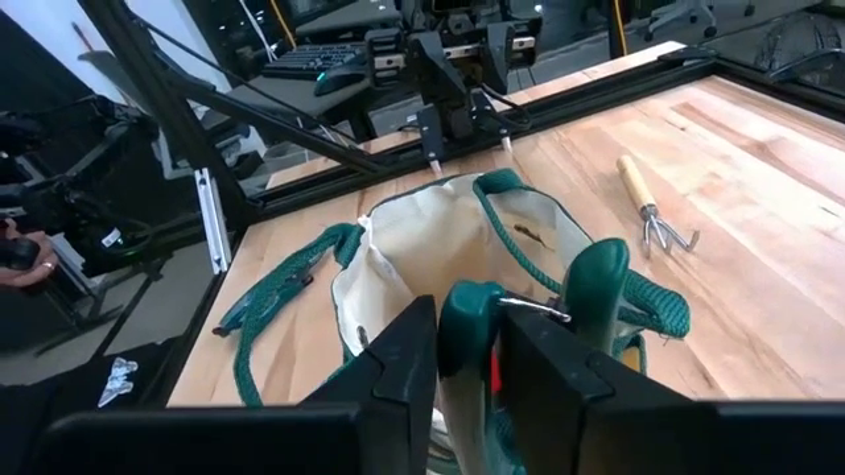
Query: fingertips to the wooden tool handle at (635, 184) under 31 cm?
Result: no
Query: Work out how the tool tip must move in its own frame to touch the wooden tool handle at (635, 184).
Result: 19.9 cm to the right, 4.6 cm down, 33.5 cm forward
